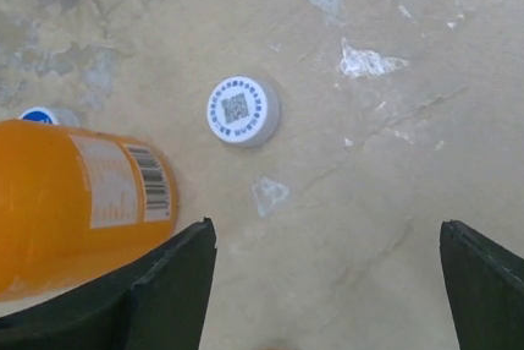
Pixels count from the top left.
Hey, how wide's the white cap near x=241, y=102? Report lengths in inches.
Looks like 1.2in.

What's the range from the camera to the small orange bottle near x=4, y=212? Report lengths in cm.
Approximately 16.2cm.

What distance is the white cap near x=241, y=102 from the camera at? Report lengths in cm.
Depth: 22.7cm.

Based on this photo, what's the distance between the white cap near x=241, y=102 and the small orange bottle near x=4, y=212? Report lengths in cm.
Around 9.6cm.

